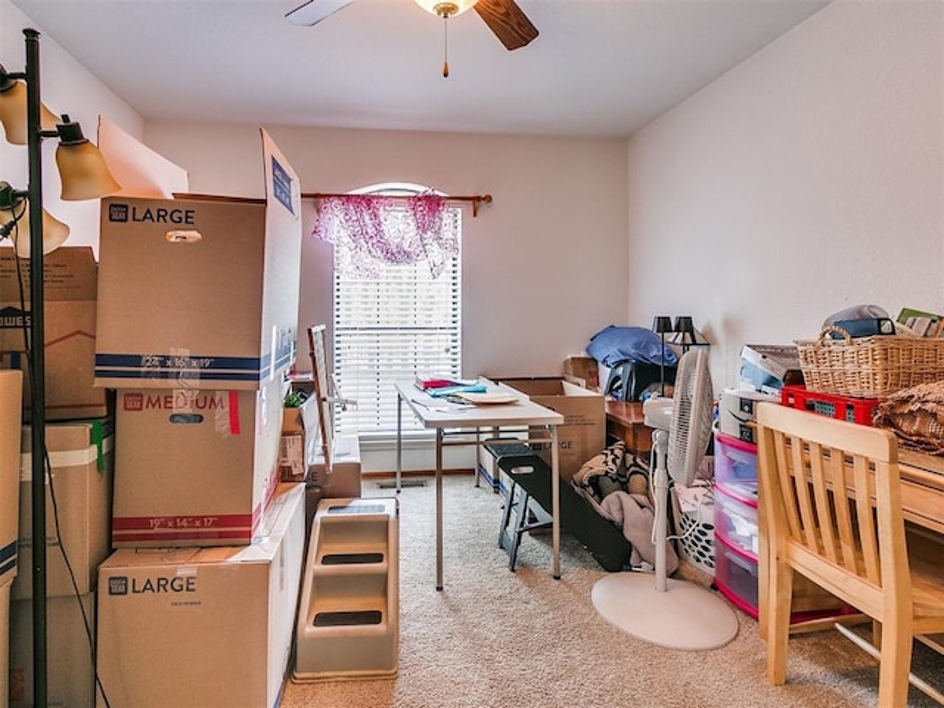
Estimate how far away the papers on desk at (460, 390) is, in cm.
328.9
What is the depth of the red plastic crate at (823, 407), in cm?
187.6
